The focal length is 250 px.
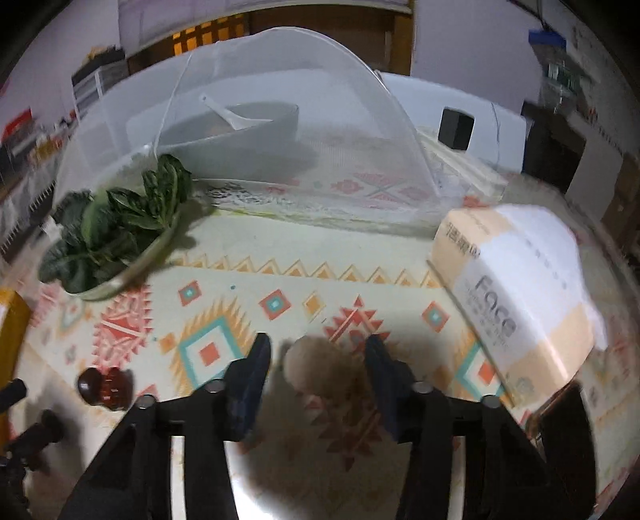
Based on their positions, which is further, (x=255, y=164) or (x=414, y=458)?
(x=255, y=164)

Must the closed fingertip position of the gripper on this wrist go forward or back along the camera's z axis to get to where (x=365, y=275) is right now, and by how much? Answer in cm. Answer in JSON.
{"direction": "forward", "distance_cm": 5.6}

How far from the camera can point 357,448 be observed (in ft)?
0.354

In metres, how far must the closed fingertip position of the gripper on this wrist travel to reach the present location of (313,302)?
0.044

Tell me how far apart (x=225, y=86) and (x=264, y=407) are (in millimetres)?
367

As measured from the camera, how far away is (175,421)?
6.3 cm

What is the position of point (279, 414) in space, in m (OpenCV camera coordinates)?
(-0.020, 0.078, 0.121)

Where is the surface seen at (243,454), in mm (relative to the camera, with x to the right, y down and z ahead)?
(-40, 98, 105)

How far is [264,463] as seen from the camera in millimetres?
102

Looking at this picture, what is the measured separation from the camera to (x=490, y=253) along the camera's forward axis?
12.4cm

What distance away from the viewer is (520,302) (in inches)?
4.03

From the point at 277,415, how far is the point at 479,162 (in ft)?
1.364

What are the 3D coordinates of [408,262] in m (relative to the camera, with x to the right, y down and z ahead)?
(0.076, -0.011, 0.193)

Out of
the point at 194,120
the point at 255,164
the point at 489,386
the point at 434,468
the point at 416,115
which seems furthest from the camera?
the point at 416,115

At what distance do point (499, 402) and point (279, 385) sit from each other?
0.376 feet

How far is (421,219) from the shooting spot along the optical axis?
0.187 m

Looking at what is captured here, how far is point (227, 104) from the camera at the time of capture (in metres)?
0.267

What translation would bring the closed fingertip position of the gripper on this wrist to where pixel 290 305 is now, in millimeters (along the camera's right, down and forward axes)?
(-19, -16, 39)

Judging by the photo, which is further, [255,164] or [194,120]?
[194,120]

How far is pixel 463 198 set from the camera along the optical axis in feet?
0.551

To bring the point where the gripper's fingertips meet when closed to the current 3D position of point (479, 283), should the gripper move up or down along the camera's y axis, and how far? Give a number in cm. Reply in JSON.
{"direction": "up", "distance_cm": 3.2}

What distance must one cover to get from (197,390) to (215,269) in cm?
13.3

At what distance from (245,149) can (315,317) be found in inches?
6.44

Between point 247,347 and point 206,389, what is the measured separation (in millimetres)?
74

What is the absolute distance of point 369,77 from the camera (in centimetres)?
16.4

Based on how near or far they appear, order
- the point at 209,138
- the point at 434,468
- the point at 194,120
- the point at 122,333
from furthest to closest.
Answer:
the point at 194,120, the point at 209,138, the point at 122,333, the point at 434,468
